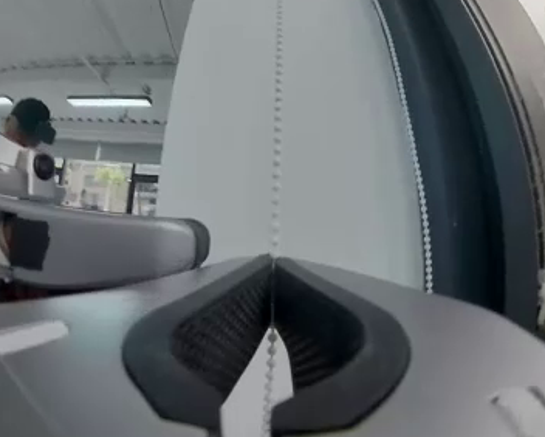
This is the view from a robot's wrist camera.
The depth of the spot at <147, 59> minus the depth of the spot at <373, 14> comes out to 1808 millimeters.
The spot at <147, 59> lies at a distance from the spot at <387, 223> of about 2928 millimeters.
Seen from the camera, the spot at <466, 127> lies at a depth of 175 millimeters.
